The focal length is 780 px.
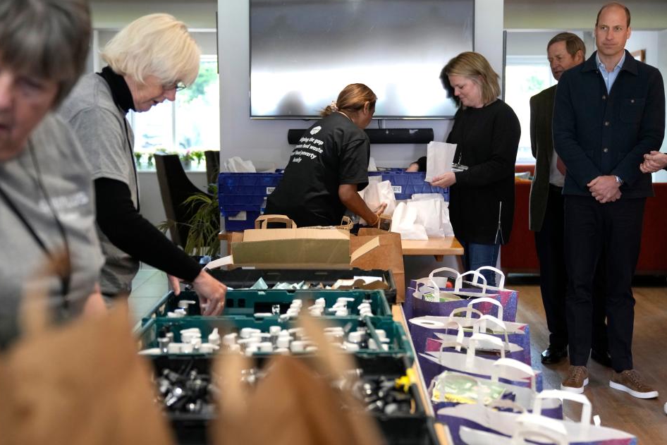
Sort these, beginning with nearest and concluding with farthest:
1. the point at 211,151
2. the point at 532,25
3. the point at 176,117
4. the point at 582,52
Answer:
1. the point at 582,52
2. the point at 211,151
3. the point at 532,25
4. the point at 176,117

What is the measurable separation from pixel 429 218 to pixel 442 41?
2.03 metres

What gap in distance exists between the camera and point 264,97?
5.42 meters

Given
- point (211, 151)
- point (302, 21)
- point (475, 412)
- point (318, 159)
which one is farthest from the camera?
point (211, 151)

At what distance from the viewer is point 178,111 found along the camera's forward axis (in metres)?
10.8

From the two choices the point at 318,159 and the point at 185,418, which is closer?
the point at 185,418

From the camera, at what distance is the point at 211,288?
184 centimetres

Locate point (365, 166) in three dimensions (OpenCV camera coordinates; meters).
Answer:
(0.14, -0.25, 3.50)

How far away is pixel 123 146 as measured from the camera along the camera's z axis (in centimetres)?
181

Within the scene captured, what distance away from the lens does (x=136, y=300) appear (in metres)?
6.11

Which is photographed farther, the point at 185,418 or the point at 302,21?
the point at 302,21

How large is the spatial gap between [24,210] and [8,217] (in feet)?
0.10

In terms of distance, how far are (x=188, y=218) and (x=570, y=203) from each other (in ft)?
13.0

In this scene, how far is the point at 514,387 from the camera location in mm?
1809

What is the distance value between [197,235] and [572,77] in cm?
340

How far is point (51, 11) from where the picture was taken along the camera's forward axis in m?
0.84

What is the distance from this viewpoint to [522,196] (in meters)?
6.19

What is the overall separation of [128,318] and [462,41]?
511cm

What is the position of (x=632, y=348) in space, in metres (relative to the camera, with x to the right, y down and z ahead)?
(1.72, 0.72, 4.46)

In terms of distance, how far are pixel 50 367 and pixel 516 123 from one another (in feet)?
12.1

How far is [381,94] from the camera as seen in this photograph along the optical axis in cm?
543

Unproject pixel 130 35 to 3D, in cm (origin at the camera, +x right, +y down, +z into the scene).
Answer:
(-49, -45, 186)

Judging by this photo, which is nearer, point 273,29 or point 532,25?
point 273,29
